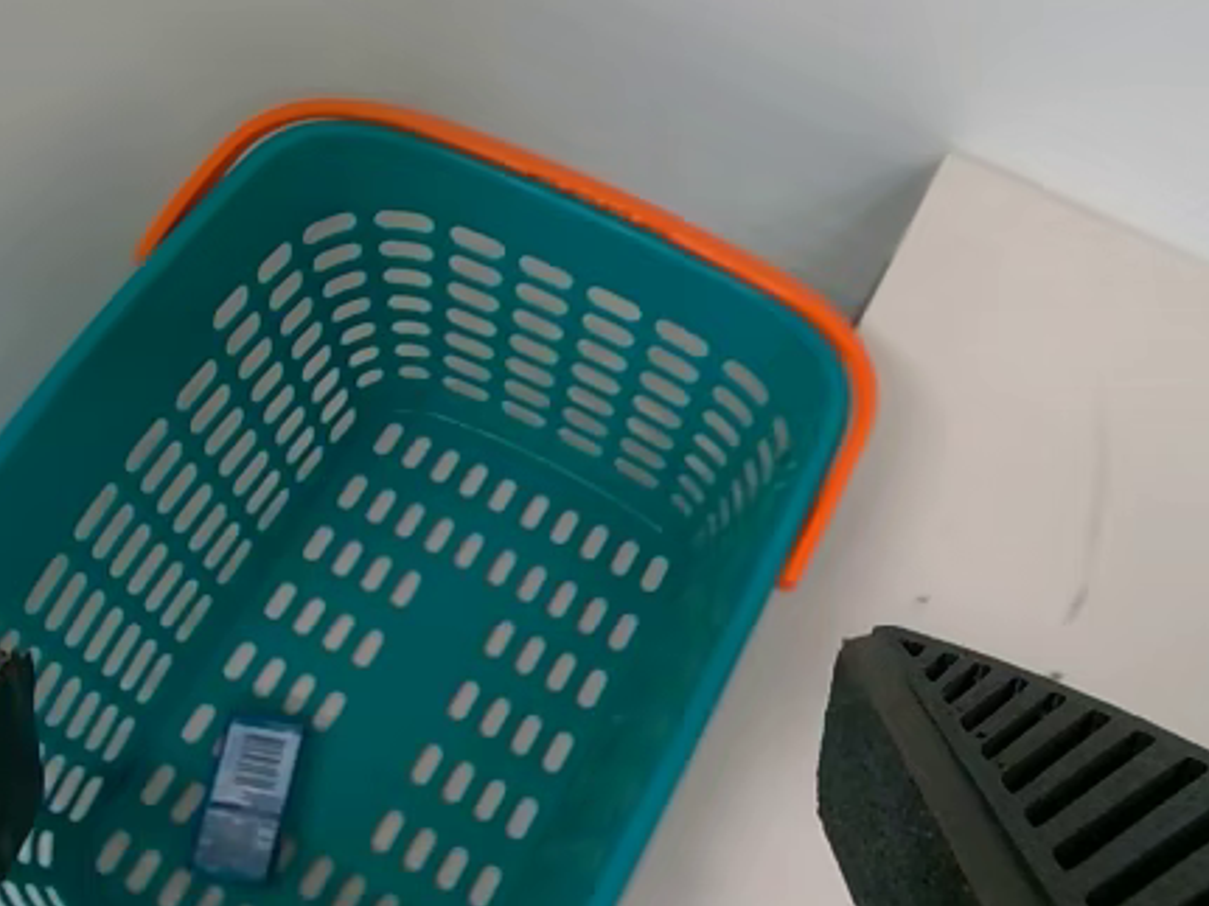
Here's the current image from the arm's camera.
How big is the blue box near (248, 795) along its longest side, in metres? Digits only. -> 0.074
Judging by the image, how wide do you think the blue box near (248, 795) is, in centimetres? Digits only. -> 3.6
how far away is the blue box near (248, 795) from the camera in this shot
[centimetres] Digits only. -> 51.1
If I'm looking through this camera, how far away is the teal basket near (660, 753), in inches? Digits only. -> 13.8
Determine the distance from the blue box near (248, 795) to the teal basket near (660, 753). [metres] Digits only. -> 0.239
